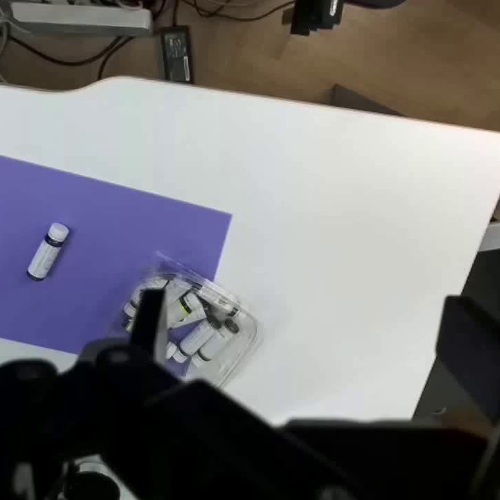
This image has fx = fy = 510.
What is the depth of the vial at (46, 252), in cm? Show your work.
True span ≈ 8.2 cm
Endpoints: (33, 279), (61, 223)
Span in the image = sqrt((61 - 33)^2 + (279 - 223)^2) = 63 px
Distance from the camera = focal length * true span / span in the image = 510 * 8.2 / 63 = 66.4 cm
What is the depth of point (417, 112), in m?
1.537
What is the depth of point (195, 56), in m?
1.466
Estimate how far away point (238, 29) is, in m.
1.443
